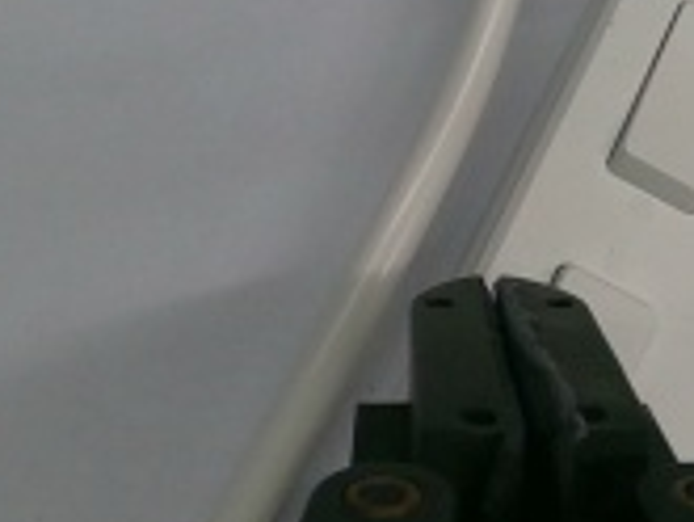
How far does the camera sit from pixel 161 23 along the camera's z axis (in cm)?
14.7

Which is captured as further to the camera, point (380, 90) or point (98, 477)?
point (380, 90)

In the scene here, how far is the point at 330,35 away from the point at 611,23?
45mm

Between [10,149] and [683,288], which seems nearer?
[683,288]

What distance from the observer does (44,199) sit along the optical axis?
13.7 centimetres

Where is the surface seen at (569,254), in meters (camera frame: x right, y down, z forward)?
(0.029, -0.001, 0.115)

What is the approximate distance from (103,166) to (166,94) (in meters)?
0.015

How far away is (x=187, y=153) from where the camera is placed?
0.141m

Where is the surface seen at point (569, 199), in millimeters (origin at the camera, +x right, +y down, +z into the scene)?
(29, -8, 117)

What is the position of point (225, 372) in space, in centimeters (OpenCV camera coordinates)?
(-1.7, 1.6, 13.3)

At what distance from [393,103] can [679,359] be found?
6.1 centimetres

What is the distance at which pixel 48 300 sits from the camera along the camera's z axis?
133 mm

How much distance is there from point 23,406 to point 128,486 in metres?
0.018

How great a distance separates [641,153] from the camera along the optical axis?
0.117 metres

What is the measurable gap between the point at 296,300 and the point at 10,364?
4.1 cm

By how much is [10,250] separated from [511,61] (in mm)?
82

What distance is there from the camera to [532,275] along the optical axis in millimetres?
114

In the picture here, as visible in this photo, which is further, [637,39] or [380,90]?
[380,90]

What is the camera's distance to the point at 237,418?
131mm

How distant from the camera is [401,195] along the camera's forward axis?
12.3 centimetres

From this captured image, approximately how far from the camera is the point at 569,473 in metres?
0.069
